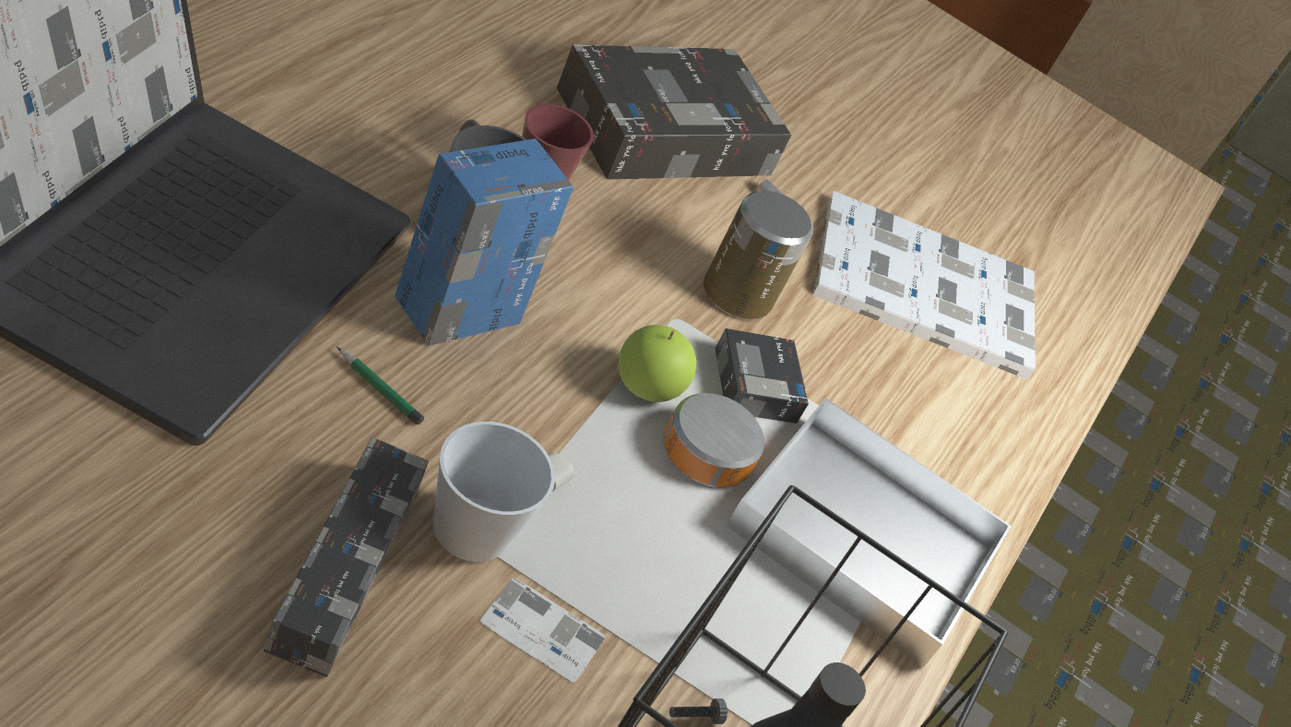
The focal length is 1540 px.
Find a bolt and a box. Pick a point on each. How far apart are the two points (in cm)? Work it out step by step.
Bolt: at (711, 710), depth ≈ 116.0 cm
Box: at (481, 239), depth ≈ 126.5 cm
Gap in the image plane ≈ 40.8 cm
Depth gap = 126.5 - 116.0 = 10.5 cm
Distance = √(gap in the image plane² + depth gap²) = √(40.8² + 10.5²) = 42.1 cm
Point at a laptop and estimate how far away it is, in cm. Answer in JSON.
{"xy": [159, 217], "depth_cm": 132.0}
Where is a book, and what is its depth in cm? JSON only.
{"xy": [927, 285], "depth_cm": 161.6}
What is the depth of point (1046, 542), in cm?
260.3
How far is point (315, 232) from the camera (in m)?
1.37
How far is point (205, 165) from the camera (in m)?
1.38
